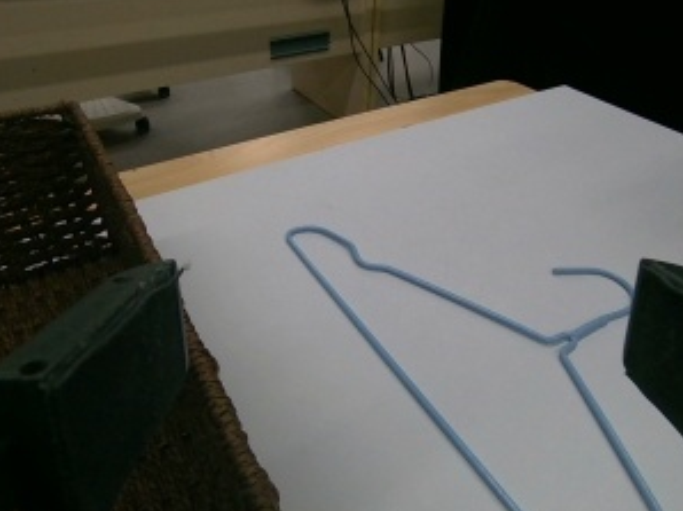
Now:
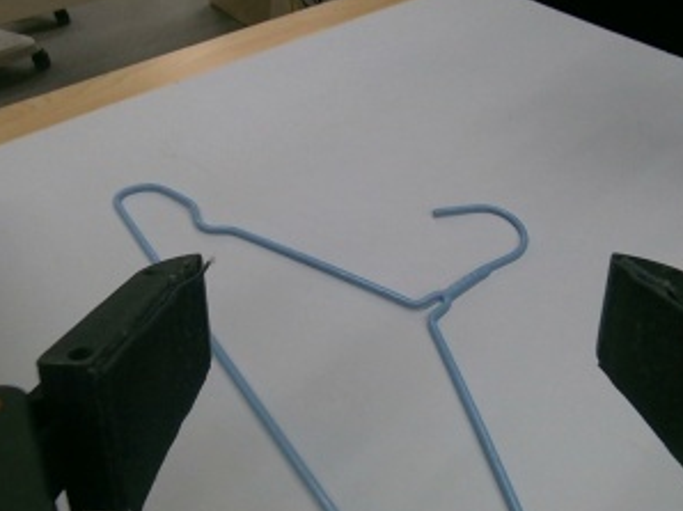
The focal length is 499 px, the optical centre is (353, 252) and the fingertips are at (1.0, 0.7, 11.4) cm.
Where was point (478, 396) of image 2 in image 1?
[611, 419]
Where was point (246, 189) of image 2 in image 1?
[393, 237]
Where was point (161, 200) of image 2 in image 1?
[324, 240]
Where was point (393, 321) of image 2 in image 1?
[530, 353]
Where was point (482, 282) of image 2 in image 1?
[602, 329]
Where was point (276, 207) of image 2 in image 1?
[420, 254]
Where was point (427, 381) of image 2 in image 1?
[565, 403]
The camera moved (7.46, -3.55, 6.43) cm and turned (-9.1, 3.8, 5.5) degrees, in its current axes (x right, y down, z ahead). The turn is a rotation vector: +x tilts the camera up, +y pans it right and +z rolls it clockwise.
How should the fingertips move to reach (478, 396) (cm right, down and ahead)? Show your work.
Same point in image 1: (611, 419)
Lens distortion: small
With the camera's turn undone = (611, 419) rotated by (9.1, -3.8, -5.5) degrees = (572, 309)
Shift in x = 572 − 478 = 94 px
Pixels from centre = 572 − 353 = 219 px
Depth = (focal length × move right − pixels from centre × move ahead) / shift = (499 × 7.46 − 219 × 6.43) / 94 = (3722.54 − 1408.17) / 94 = 2314.37 / 94 = 24.6 cm
Right of the camera = (x − centre x) × depth / focal length = (478 − 353) × 24.6 / 499 = 6.2 cm
Down from the camera = (y − centre y) × depth / focal length = (396 − 252) × 24.6 / 499 = 7.1 cm
Offset = (right, down, depth) − fingertips = (6.2, 7.1, 24.6) − (1.0, 0.7, 11.4) = (5.2, 6.4, 13.2) cm
If I closed now, would that point be between the fingertips? no
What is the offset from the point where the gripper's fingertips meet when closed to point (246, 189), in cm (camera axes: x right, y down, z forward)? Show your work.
Same point in image 1: (393, 237)
Lens distortion: small
With the camera's turn undone = (393, 237) rotated by (9.1, -3.8, -5.5) degrees = (355, 155)
Shift in x = 355 − 246 = 109 px
Pixels from centre = 355 − 353 = 2 px
Depth = (focal length × move right − pixels from centre × move ahead) / shift = (499 × 7.46 − 2 × 6.43) / 109 = (3722.54 − 12.86) / 109 = 3709.68 / 109 = 34.0 cm
Right of the camera = (x − centre x) × depth / focal length = (246 − 353) × 34.0 / 499 = -7.3 cm
Down from the camera = (y − centre y) × depth / focal length = (189 − 252) × 34.0 / 499 = -4.3 cm
Offset = (right, down, depth) − fingertips = (-7.3, -4.3, 34.0) − (1.0, 0.7, 11.4) = (-8.3, -5.0, 22.6) cm
If I closed now, would that point be between the fingertips? no
